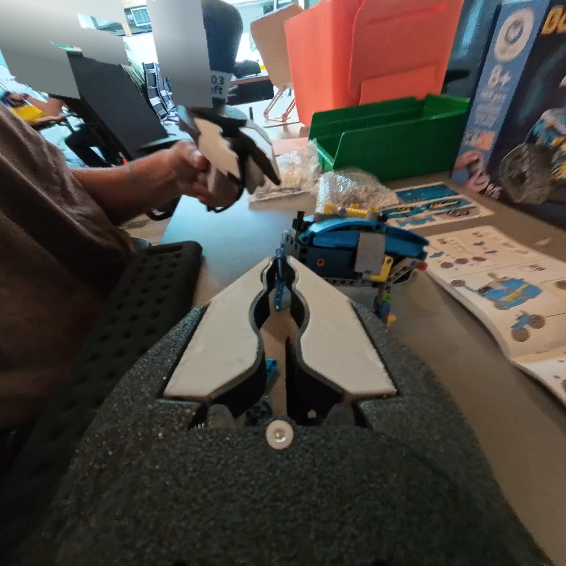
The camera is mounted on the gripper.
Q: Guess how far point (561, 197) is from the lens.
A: 30.4cm
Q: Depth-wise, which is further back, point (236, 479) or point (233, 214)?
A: point (233, 214)
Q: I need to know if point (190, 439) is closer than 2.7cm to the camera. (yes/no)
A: no
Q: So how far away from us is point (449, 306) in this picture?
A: 25.1cm
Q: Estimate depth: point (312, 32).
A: 57.1cm
